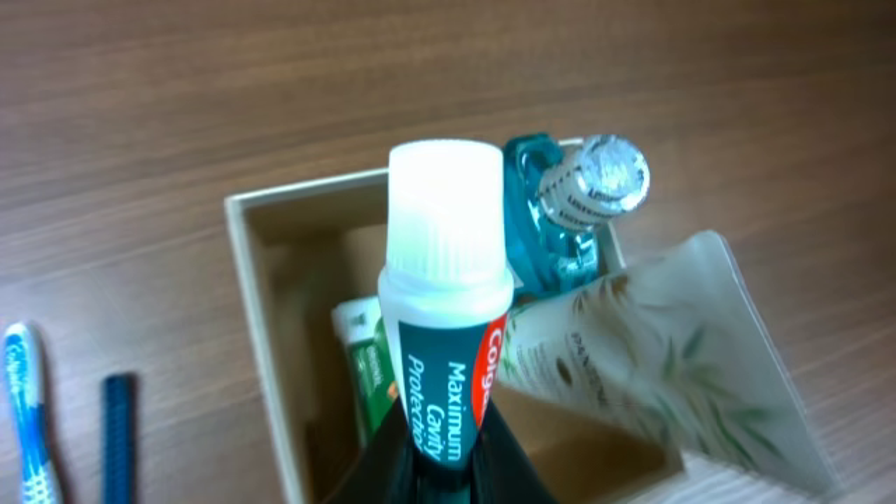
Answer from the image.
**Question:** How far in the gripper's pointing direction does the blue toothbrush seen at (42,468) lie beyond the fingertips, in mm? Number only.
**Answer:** 96

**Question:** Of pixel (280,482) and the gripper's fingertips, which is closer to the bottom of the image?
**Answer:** pixel (280,482)

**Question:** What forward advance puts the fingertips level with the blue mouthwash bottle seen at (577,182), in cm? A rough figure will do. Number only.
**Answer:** 8

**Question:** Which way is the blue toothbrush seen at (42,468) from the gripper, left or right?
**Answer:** left

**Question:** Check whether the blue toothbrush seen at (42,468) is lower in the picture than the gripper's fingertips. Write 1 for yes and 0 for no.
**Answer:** 1

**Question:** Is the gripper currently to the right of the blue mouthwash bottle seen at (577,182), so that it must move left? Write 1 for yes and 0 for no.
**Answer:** 0

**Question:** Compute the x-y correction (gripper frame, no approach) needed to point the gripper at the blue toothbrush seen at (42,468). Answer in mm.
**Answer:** 218 left and 138 down

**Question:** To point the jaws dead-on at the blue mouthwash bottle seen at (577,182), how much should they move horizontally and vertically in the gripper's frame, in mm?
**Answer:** 46 right and 24 up

